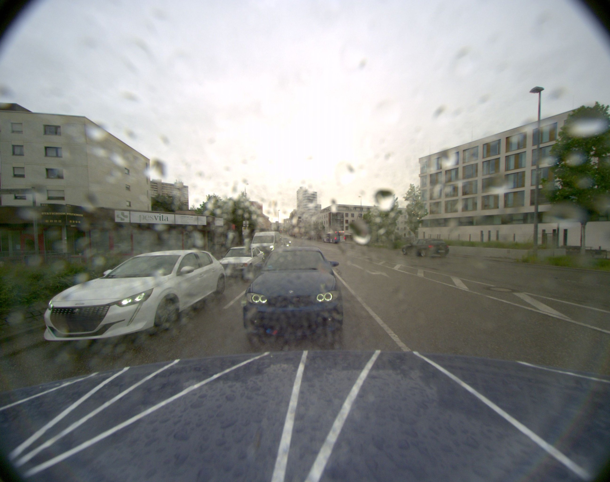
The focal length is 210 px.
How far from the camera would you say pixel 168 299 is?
4.05m

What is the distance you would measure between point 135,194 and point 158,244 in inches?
1106

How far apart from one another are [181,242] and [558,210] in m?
26.3

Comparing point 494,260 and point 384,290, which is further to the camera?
point 494,260

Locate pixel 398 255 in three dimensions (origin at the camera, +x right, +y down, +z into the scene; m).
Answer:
(8.29, 1.09, 19.26)

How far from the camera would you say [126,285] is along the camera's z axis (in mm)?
4017

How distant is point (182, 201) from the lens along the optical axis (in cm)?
7412

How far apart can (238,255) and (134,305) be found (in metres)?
8.34

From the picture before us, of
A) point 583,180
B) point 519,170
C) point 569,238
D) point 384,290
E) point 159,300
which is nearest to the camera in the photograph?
point 159,300

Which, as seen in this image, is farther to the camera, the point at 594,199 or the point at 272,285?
the point at 594,199

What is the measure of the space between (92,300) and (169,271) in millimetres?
1737

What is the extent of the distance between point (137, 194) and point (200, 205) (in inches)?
407

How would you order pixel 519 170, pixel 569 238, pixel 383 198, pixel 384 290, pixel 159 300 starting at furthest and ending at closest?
1. pixel 519 170
2. pixel 569 238
3. pixel 383 198
4. pixel 384 290
5. pixel 159 300

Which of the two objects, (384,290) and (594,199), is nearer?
(384,290)

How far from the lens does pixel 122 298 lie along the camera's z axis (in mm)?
3546

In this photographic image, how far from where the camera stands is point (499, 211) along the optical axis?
39068mm

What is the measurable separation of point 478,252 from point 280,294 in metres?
17.9

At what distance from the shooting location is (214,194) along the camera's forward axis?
45.3 meters

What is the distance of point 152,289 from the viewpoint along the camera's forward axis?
391 cm

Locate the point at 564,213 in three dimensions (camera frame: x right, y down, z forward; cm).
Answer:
(1371, -161, 1137)

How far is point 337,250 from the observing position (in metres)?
28.1

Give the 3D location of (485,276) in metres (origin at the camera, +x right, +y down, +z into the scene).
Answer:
(7.53, 1.38, 9.00)

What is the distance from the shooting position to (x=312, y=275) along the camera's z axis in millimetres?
4491
